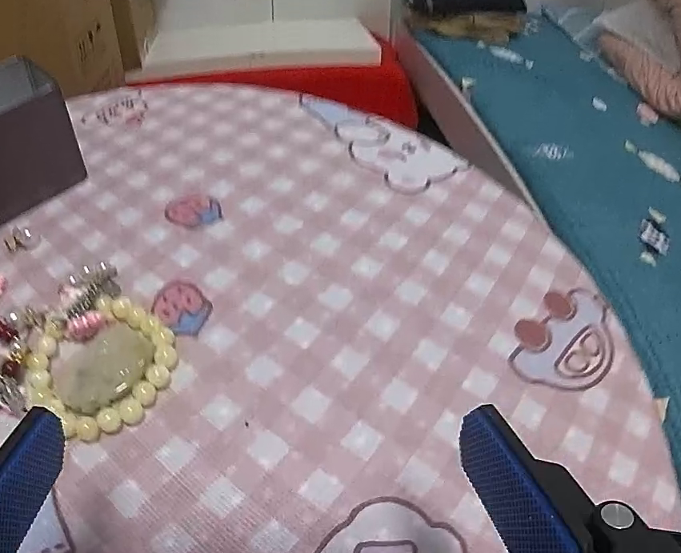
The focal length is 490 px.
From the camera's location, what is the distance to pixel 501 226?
10.33 inches

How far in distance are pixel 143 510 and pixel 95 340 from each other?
0.079 meters

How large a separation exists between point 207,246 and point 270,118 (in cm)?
13.1

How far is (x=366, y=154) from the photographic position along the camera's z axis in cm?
30.3

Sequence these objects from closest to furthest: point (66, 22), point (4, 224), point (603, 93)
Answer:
1. point (4, 224)
2. point (66, 22)
3. point (603, 93)

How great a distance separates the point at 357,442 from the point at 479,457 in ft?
0.250

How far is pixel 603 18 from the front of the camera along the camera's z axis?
118.9 centimetres

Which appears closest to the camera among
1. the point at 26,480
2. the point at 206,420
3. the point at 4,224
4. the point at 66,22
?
the point at 26,480

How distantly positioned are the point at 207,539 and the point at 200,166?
21.8 centimetres

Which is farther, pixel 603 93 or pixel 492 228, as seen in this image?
pixel 603 93

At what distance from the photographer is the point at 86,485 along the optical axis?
152 millimetres

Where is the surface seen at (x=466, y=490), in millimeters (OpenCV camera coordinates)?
(47, 76, 163)

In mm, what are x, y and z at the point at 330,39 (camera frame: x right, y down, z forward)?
(-12, -666, 1286)

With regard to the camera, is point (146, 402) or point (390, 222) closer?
point (146, 402)

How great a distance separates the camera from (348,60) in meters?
1.235

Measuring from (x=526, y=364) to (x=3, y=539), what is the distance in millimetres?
197

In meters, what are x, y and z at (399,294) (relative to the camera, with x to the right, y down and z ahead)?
(0.027, 0.008, 0.225)

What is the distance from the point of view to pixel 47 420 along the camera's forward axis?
9.5cm

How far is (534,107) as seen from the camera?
0.994 metres

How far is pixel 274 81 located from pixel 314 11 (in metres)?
0.407

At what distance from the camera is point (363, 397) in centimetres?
18.9

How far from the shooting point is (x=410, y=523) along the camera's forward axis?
0.154 meters

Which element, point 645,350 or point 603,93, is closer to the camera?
point 645,350
